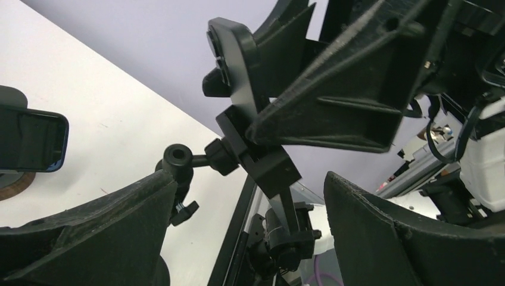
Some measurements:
How far does the hand need to go straight ahead to be even with the phone at 34,129?
Options: 2.6 inches | 14.7 inches | 8.2 inches | 4.6 inches
Answer: 4.6 inches
For alignment with the phone at 34,129, what lateral step should the arm take?
Options: left by 10.0 inches | right by 10.0 inches
Answer: left by 10.0 inches
